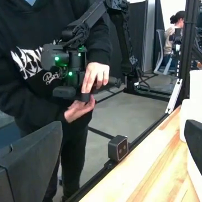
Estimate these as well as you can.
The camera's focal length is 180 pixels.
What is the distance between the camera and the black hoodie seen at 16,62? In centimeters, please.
48.1 cm
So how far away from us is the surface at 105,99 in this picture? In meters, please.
2.995 m
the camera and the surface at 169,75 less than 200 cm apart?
No
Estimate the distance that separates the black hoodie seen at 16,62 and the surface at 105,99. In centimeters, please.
253.3 cm
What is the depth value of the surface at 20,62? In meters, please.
0.484 m
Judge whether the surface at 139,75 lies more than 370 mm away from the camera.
Yes
